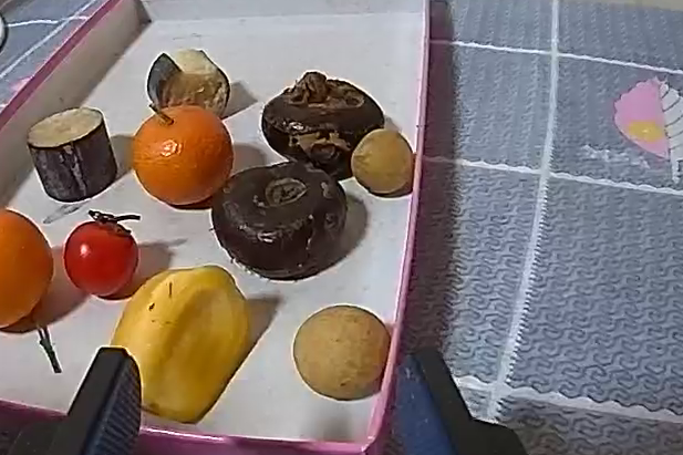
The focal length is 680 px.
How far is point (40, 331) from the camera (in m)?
0.227
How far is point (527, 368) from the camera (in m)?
0.190
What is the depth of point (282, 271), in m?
0.226
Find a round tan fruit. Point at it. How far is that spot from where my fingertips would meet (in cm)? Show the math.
Where the fingertips would meet: at (272, 369), depth ~ 12.9 cm
Round tan fruit: at (340, 351), depth ~ 18.0 cm
Ahead = object depth - fingertip depth = 18.0 - 12.9 = 5.1 cm
Right of the fingertips ~ 1.9 cm
Down from the fingertips ~ 1.0 cm
Distance = sqrt(ahead**2 + right**2 + down**2) = sqrt(5.1**2 + 1.9**2 + 1.0**2) = 5.5 cm
